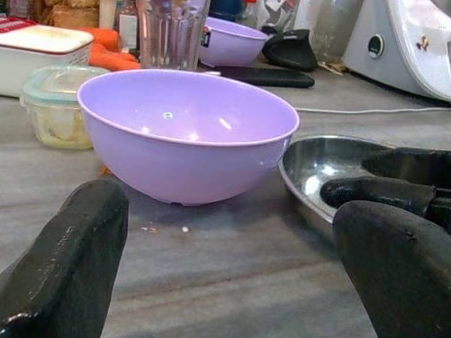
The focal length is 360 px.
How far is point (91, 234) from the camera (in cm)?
7.2
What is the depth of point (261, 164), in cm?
20.0
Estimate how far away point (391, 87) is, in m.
0.652
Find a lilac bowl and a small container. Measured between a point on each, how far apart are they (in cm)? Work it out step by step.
Lilac bowl: at (157, 138), depth: about 17.4 cm
Small container: at (49, 99), depth: about 25.4 cm
Difference across the image: about 9.6 cm
Depth difference = 25.4 - 17.4 = 8.0 cm
Total distance = sqrt(difference across the image^2 + depth difference^2) = sqrt(9.6^2 + 8.0^2) = 12.5 cm
